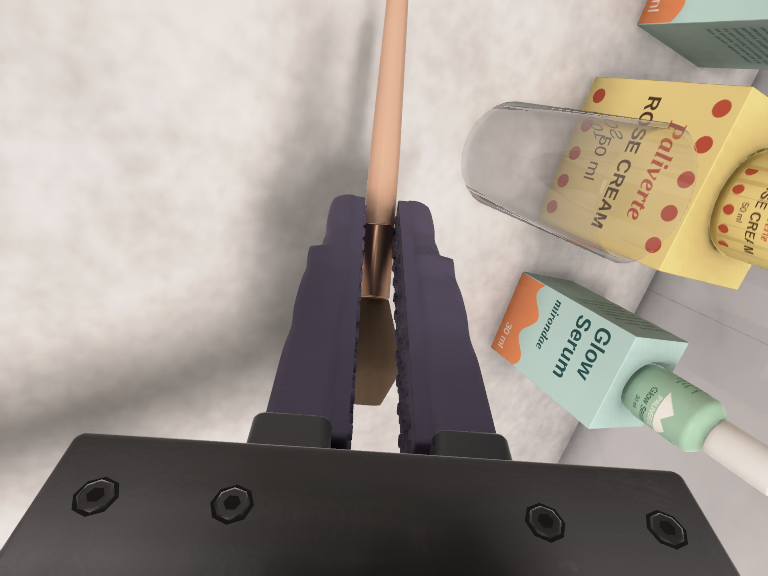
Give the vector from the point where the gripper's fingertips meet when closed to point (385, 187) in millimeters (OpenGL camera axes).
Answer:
(2, 11, 3)

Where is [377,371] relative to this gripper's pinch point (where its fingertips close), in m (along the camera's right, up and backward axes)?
(-0.001, -0.051, 0.011)

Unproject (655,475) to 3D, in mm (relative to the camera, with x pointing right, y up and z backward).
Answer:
(37, -25, -65)

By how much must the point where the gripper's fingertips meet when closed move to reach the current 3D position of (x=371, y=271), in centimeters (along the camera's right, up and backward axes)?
(-0.3, -1.8, 0.6)

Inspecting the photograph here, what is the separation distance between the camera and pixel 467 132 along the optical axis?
354 mm

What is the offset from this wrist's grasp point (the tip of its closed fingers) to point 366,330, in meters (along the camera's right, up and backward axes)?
(-0.004, -0.037, 0.008)

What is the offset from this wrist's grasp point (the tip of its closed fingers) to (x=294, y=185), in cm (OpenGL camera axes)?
(-5.7, 4.4, -14.8)

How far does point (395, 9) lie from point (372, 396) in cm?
13.7

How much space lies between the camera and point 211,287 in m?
0.318

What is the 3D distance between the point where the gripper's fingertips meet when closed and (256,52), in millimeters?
169

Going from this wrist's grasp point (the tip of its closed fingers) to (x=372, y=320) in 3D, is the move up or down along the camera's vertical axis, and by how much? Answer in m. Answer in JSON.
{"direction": "down", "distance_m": 0.034}

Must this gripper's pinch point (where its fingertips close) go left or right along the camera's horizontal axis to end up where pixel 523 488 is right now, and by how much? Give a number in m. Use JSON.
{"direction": "right", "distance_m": 0.019}

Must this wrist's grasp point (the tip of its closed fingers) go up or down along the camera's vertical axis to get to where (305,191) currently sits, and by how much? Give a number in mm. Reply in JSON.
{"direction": "up", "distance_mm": 41}

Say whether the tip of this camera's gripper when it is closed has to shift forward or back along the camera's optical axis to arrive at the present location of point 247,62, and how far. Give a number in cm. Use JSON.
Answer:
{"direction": "forward", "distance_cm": 10.7}

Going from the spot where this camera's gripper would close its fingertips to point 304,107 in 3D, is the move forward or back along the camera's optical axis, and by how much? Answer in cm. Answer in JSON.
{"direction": "forward", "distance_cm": 13.0}

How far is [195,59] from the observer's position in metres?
0.262

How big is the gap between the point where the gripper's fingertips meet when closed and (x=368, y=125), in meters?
0.175

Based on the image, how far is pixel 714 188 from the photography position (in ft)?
1.015
